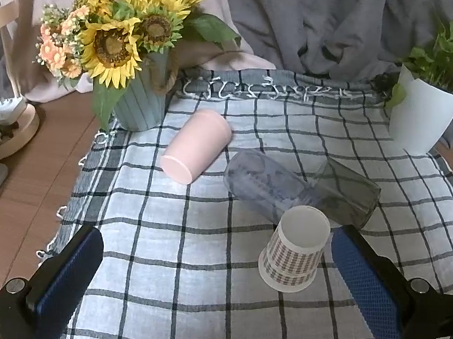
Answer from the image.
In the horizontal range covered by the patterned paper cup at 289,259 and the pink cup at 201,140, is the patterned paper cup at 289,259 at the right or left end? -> Right
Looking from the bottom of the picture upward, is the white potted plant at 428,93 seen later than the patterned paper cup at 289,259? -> Yes
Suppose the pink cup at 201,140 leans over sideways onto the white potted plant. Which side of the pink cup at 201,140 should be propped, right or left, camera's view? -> Right
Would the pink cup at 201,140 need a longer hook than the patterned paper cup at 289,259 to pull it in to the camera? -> Yes
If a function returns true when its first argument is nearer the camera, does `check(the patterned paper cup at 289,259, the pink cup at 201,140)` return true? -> Yes
